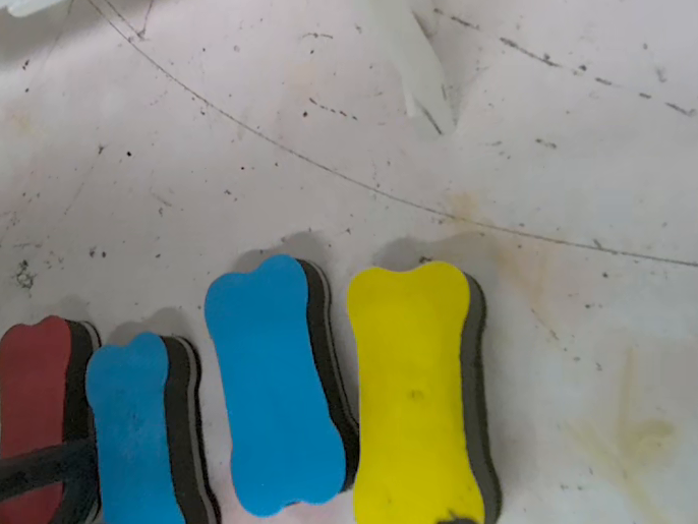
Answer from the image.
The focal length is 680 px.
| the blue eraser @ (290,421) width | 0.037 m |
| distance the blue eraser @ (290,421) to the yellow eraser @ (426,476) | 0.043 m |
